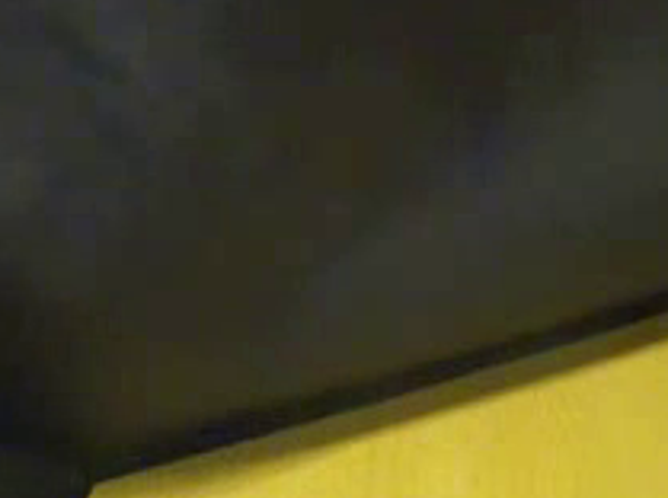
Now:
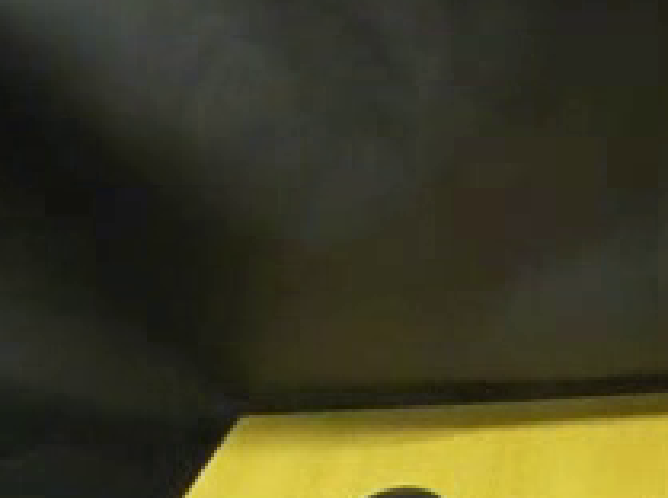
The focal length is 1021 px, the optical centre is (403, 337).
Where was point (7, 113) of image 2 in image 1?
out of view
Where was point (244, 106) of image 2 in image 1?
out of view
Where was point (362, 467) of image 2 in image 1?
out of view
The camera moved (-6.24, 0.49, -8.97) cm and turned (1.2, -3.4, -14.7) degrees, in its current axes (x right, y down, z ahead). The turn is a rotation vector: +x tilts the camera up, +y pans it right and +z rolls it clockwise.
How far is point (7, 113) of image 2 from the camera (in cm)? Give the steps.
Same point in image 1: out of view, so can't triangulate
Depth ~ 51.6 cm
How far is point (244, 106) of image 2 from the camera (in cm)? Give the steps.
Same point in image 1: out of view, so can't triangulate
Depth ~ 52.0 cm
